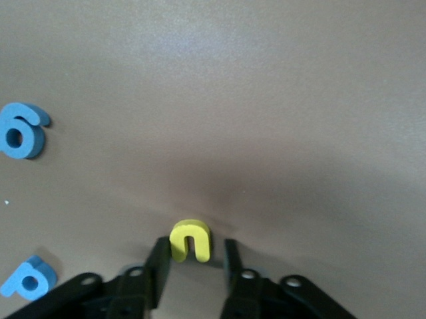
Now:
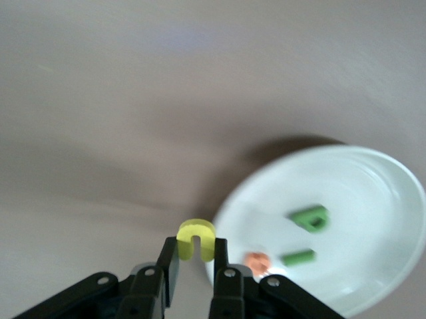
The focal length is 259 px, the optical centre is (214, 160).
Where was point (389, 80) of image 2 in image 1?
out of view
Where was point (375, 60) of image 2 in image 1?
out of view
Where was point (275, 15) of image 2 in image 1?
out of view
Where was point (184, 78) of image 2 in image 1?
out of view
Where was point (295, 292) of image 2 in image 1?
on the gripper
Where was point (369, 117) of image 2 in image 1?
out of view
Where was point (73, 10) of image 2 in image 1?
out of view
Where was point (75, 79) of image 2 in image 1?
out of view
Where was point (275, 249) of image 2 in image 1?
out of view
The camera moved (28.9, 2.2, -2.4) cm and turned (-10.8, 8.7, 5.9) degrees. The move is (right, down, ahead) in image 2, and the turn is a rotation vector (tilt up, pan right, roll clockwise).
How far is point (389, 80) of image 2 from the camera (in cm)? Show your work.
In image 1: out of view, so can't triangulate
Estimated depth ≈ 20.1 cm
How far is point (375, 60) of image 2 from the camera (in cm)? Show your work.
In image 1: out of view, so can't triangulate
Estimated depth ≈ 19.5 cm
